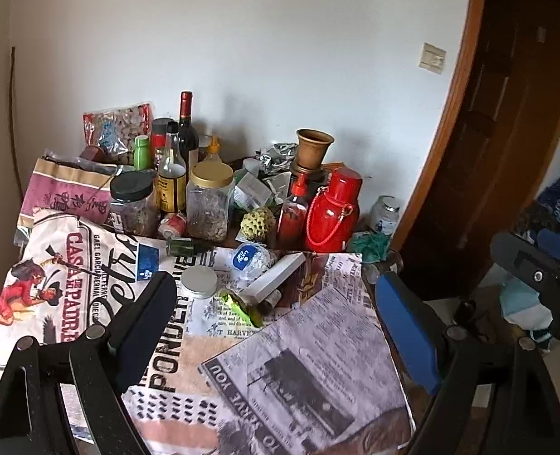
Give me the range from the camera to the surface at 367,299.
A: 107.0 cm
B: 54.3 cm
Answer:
B
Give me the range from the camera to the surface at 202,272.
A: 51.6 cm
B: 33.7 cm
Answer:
A
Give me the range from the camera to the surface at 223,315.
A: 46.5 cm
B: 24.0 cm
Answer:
A
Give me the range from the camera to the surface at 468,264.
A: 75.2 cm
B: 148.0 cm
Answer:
B
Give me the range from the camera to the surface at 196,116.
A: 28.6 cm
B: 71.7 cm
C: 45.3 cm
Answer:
B
